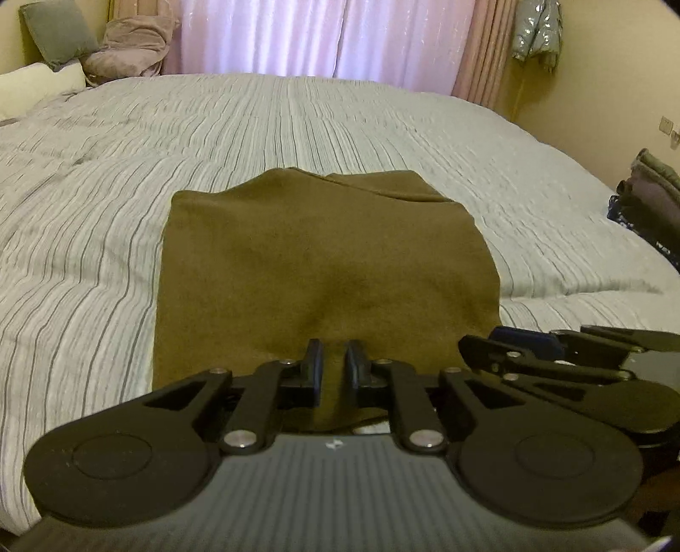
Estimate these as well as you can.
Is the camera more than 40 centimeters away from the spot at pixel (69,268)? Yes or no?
No
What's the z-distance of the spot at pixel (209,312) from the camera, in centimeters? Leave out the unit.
15.7
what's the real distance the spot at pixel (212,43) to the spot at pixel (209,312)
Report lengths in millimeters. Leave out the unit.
1837
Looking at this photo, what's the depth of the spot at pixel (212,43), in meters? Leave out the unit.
1.289
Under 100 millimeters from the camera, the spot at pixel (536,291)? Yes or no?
No
